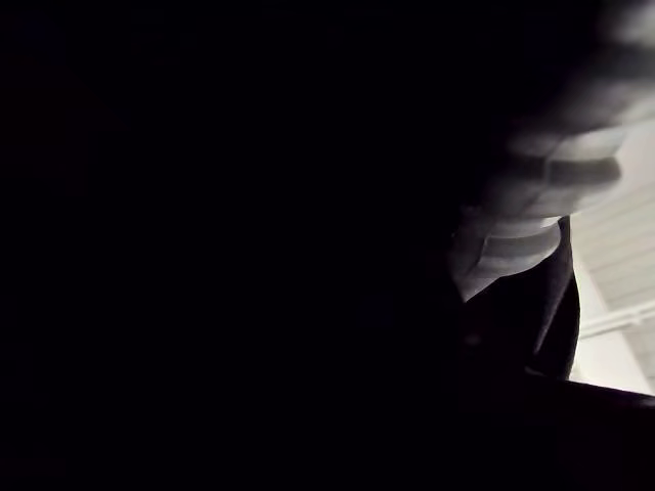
camera to the spot at 472,340 distance pls
Measure in cm. Tell me briefly. 8.4 centimetres or so.
Say the depth of the spot at 568,208. Measure in cm. Tell me briefly. The camera is 6.1 centimetres from the spot at 568,208.
I need the actual distance from the spot at 548,301 to the spot at 568,208, not the on-screen one. Measure in cm. Tell me briefly. Roughly 8.6 centimetres in a straight line.
Compute the depth of the spot at 493,219 in camera coordinates. Measure in cm. Tell me briefly. Roughly 6.6 centimetres from the viewpoint.
Please compare the spot at 548,301 and the spot at 490,202 and say which is nearer to the camera. Tell me briefly. Looks like the spot at 490,202.
In this photo, does the spot at 489,263 lie less than 10 centimetres from the point the shot was taken from? Yes.
Please tell me the depth of the spot at 511,207 as seen from the camera. Measure in cm. Tell me briefly. 6.2 centimetres, roughly.
Estimate how far the spot at 489,263 lies from the spot at 472,340 in the physical scene. Measure in cm. Tell me briefly. The distance is about 2.3 centimetres.
